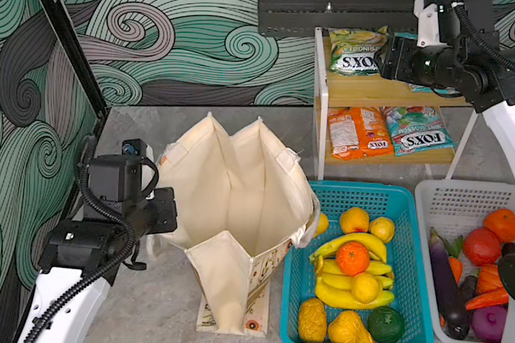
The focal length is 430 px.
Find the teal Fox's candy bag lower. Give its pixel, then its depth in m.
(415, 130), 0.928 m
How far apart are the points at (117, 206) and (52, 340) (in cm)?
16.1
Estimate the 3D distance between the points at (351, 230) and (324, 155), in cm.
18.0
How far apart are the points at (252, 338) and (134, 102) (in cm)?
76.0
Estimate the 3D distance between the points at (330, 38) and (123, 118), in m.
0.66
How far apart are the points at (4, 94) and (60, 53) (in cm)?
24.3
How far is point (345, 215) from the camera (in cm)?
96.1
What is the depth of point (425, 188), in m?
0.94
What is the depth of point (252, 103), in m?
1.27
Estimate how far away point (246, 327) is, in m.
0.84
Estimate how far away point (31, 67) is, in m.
0.96
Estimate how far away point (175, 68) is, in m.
1.18
